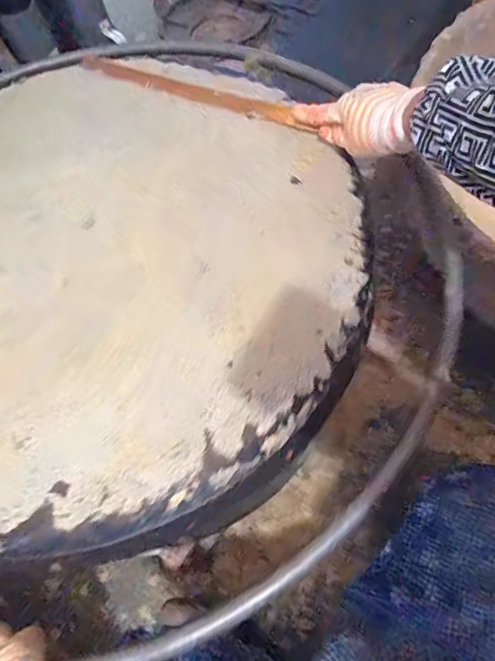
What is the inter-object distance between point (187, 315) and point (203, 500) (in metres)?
0.176

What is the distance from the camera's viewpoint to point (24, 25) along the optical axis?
3.059ft

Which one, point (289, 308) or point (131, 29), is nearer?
point (289, 308)

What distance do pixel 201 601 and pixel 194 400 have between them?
588mm

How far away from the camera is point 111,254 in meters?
0.484

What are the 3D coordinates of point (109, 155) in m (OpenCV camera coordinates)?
(-0.175, -0.222, 0.564)

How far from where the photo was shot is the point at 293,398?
1.285ft

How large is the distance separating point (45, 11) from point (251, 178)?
0.810 metres

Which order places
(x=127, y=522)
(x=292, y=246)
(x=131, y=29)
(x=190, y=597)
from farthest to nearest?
(x=131, y=29) > (x=190, y=597) > (x=292, y=246) > (x=127, y=522)

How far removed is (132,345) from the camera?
0.433 metres

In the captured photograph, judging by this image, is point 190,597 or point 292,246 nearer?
point 292,246

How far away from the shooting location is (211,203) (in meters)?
0.515

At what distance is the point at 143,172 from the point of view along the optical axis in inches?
21.44

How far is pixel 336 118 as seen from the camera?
19.39 inches

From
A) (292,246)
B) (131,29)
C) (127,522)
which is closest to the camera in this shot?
(127,522)

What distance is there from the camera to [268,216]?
493 millimetres

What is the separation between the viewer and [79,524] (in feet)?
1.163

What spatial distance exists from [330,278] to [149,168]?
0.271 meters

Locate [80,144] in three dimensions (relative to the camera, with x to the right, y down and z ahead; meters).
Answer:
(-0.215, -0.240, 0.573)

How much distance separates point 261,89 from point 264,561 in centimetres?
77.2

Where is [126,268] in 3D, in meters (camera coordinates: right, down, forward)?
(-0.129, -0.066, 0.474)

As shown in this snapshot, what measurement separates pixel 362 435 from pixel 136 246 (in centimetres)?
63.2
